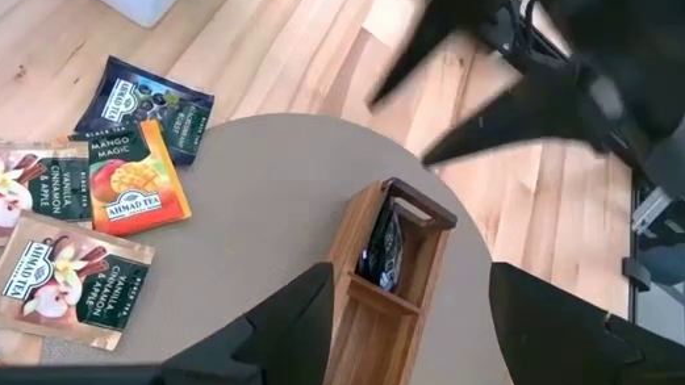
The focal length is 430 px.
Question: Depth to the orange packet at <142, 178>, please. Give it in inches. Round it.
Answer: 12 in

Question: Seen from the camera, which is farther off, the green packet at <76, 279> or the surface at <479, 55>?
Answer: the surface at <479, 55>

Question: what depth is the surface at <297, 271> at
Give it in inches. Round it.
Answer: 13 in

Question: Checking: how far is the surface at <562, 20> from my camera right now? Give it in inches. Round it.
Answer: 6 in

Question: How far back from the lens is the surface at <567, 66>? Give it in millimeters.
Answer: 174 mm

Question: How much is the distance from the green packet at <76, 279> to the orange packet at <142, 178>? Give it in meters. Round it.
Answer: 0.08 m

